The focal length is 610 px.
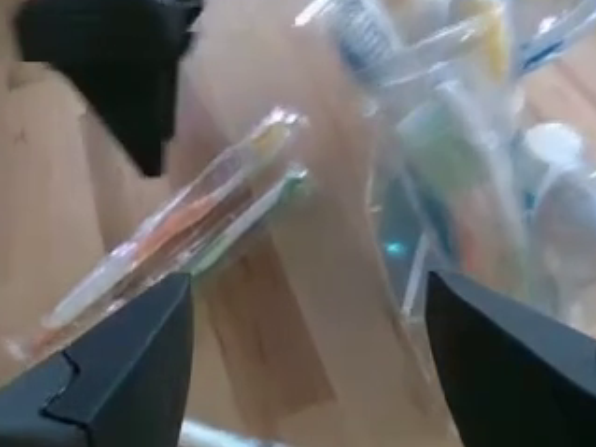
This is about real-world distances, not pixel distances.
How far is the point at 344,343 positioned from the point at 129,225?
0.442 ft

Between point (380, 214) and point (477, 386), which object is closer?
point (477, 386)

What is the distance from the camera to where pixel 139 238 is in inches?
12.86

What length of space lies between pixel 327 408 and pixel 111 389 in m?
0.23

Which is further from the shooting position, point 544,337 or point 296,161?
point 296,161

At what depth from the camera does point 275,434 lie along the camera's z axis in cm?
27.0

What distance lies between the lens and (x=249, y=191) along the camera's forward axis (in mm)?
350

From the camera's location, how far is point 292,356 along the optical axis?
29.1 centimetres

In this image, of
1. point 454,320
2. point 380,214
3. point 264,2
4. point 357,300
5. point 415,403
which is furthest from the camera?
point 264,2

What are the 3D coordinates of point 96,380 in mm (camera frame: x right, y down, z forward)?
(-22, 17, 66)

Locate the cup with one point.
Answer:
(460, 212)

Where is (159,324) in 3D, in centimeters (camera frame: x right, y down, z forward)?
(-1.9, 1.3, 8.1)

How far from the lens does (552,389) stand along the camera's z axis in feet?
0.23

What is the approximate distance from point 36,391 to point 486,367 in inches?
2.29

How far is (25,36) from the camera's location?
0.19 meters

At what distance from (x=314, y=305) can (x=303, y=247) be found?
3.5cm

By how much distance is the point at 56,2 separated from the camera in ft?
0.62

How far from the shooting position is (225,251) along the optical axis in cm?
32.4
